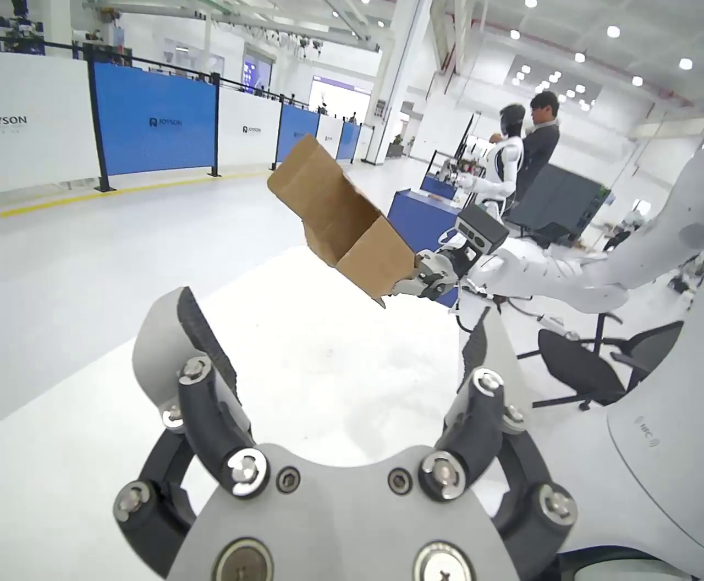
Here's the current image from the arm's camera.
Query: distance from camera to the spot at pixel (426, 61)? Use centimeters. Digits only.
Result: 551
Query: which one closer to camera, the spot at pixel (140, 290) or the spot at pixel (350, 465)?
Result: spot at pixel (350, 465)
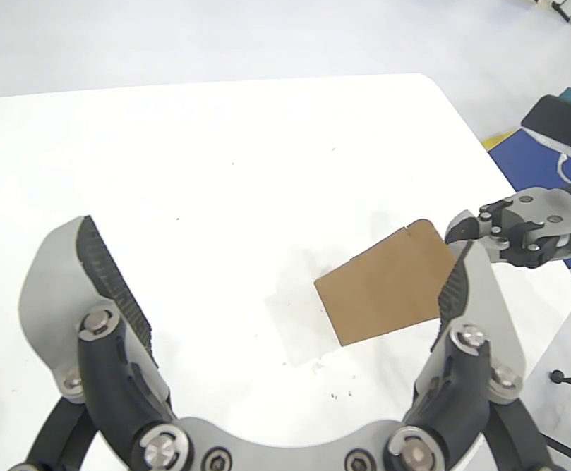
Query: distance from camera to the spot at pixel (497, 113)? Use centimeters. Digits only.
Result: 268
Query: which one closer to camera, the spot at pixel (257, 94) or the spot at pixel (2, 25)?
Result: spot at pixel (257, 94)
